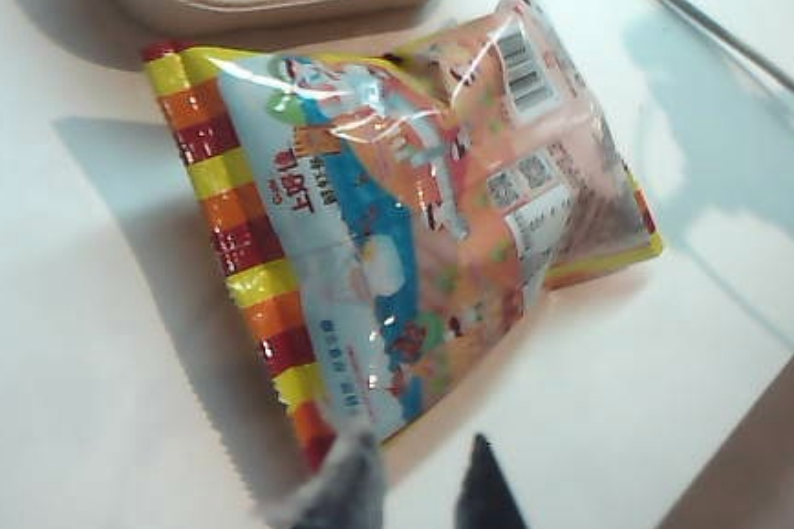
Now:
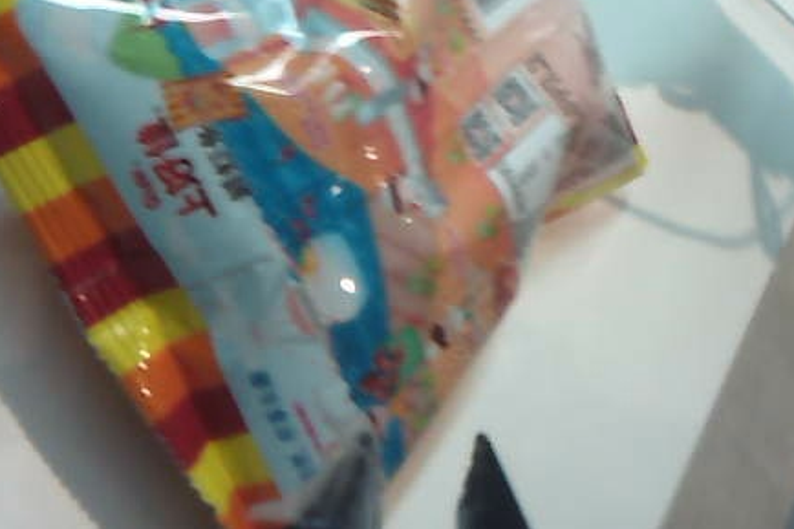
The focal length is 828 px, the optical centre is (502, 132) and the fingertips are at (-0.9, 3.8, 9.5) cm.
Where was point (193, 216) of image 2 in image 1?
[300, 211]
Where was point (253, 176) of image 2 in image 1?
[339, 190]
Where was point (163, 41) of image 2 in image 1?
[299, 102]
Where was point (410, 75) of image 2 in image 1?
[452, 141]
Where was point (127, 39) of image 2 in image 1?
[278, 100]
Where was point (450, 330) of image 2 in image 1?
[464, 324]
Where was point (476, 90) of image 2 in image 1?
[504, 160]
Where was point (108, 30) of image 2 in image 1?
[268, 94]
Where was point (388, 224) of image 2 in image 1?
[424, 235]
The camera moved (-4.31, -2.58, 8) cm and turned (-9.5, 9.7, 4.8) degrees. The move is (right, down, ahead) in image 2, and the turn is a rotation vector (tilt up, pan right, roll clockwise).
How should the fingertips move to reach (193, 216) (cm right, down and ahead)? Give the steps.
In image 1: (300, 211)
Lens distortion: small
With the camera's turn undone = (300, 211) rotated by (9.5, -9.7, -4.8) degrees = (147, 97)
Parallax in y = 97 - 216 = -119 px
Pixels from centre = 97 - 132 = -35 px
Depth = (focal length × move down - pixels from centre × move ahead) / parallax = (828 × (-2.58) - (-35) × 8) / (-119) = (-2136.24 - (-280)) / (-119) = -1856.24 / (-119) = 15.6 cm
Right of the camera = (x - centre x) × depth / focal length = (193 - 502) × 15.6 / 828 = -5.8 cm
Down from the camera = (y - centre y) × depth / focal length = (216 - 132) × 15.6 / 828 = 1.6 cm
From the fingertips = (right, down, depth) - fingertips = (-5.8, 1.6, 15.6) - (-0.9, 3.8, 9.5) = (-4.9, -2.2, 6.1) cm
Would the fingertips close on that exact spot? no
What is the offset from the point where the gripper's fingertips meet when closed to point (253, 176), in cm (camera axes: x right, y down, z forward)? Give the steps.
In image 1: (339, 190)
Lens distortion: small
With the camera's turn undone = (339, 190) rotated by (9.5, -9.7, -4.8) degrees = (186, 72)
Parallax in y = 72 - 176 = -104 px
Pixels from centre = 72 - 132 = -60 px
Depth = (focal length × move down - pixels from centre × move ahead) / parallax = (828 × (-2.58) - (-60) × 8) / (-104) = (-2136.24 - (-480)) / (-104) = -1656.24 / (-104) = 15.9 cm
Right of the camera = (x - centre x) × depth / focal length = (253 - 502) × 15.9 / 828 = -4.8 cm
Down from the camera = (y - centre y) × depth / focal length = (176 - 132) × 15.9 / 828 = 0.8 cm
From the fingertips = (right, down, depth) - fingertips = (-4.8, 0.8, 15.9) - (-0.9, 3.8, 9.5) = (-3.9, -3.0, 6.4) cm
Would the fingertips close on that exact spot? no
